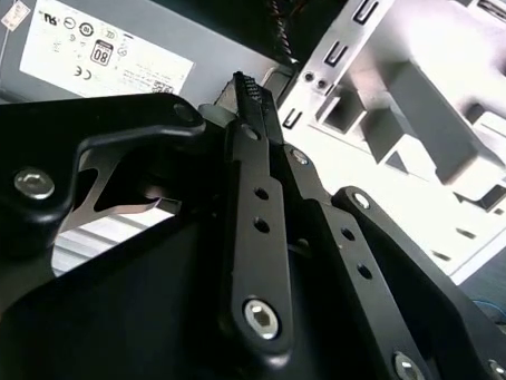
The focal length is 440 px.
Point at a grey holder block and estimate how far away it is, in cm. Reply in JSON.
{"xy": [468, 167], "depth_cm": 25.5}
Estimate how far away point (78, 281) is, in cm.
6.7
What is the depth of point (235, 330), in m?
0.061
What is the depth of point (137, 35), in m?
0.209
